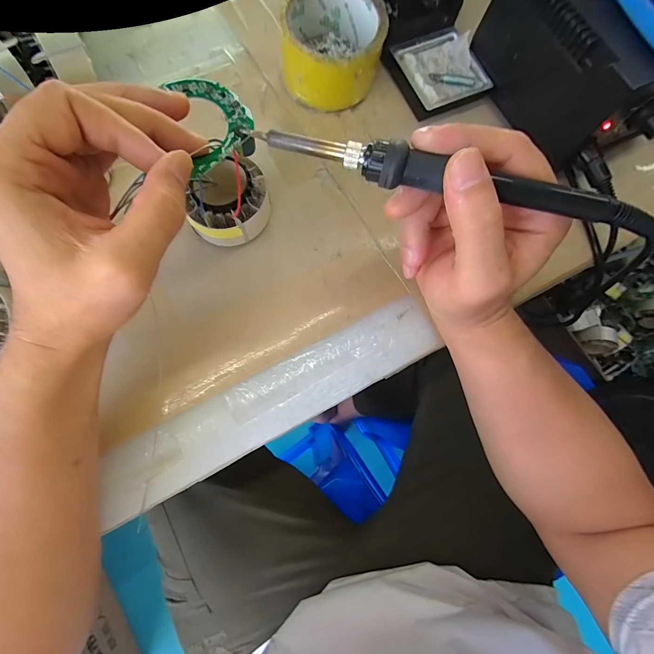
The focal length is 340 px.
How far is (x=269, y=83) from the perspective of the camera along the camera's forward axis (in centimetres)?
32.1

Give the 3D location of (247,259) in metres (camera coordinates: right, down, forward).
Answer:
(-0.066, -0.055, 0.282)

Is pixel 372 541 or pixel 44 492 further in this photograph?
pixel 372 541

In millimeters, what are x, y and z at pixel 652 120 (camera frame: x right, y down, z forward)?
(242, -154, 282)

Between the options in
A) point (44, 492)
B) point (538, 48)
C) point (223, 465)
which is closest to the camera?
point (44, 492)

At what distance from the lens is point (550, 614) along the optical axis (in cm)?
37.3

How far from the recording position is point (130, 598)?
2.786 ft

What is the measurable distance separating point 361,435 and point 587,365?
0.545m

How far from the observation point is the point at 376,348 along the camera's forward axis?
0.278 metres

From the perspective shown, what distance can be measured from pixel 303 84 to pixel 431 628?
0.486m

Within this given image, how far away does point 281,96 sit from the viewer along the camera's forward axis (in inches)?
12.59

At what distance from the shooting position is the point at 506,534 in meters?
0.386

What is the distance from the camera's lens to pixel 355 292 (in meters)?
0.285

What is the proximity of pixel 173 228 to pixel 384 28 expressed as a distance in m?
0.260

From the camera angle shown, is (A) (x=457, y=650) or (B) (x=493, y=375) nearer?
(B) (x=493, y=375)

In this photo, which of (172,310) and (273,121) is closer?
(172,310)

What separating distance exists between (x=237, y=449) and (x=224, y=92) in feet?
0.766

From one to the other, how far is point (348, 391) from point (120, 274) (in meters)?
0.179

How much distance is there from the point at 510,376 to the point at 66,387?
0.907ft

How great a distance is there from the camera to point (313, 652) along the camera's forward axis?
296 millimetres

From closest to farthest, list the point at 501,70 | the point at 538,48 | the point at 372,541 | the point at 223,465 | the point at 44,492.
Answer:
the point at 44,492, the point at 223,465, the point at 538,48, the point at 501,70, the point at 372,541

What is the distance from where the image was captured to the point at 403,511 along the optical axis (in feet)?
1.391

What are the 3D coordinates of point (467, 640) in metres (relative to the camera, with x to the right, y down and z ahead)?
(0.115, 0.260, 0.284)
